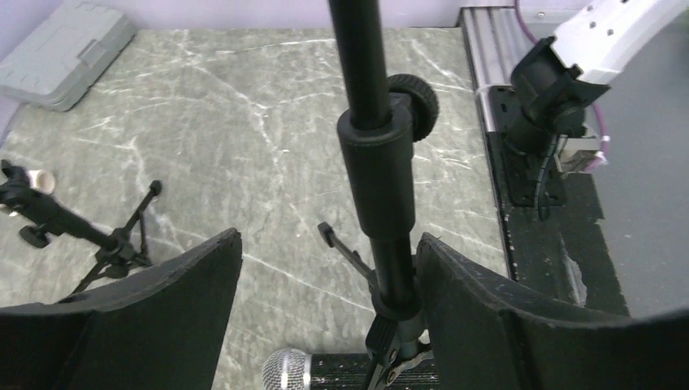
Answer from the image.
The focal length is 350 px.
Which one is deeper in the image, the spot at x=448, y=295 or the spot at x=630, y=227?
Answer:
the spot at x=630, y=227
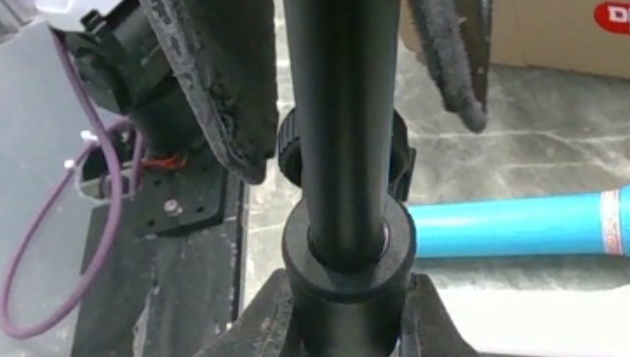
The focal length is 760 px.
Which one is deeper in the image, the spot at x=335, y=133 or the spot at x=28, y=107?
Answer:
the spot at x=28, y=107
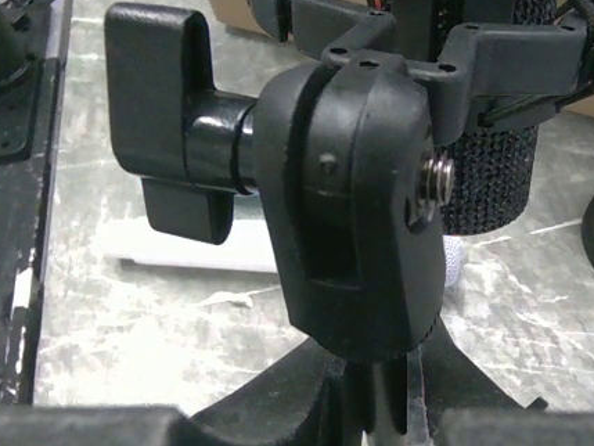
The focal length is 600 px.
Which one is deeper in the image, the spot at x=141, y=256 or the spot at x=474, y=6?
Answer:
the spot at x=141, y=256
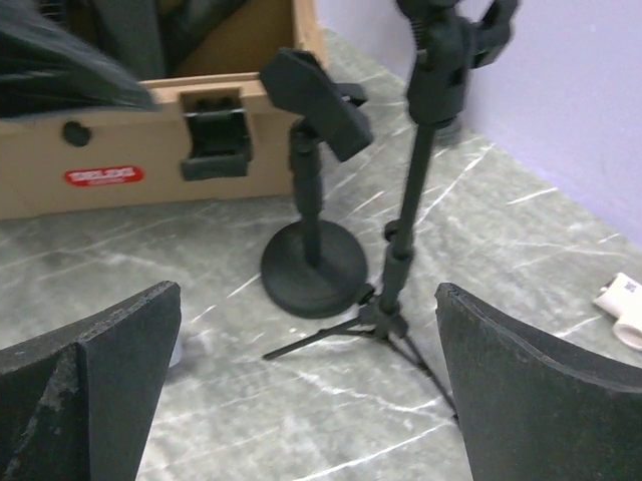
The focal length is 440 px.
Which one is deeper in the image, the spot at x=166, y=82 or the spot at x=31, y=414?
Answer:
the spot at x=166, y=82
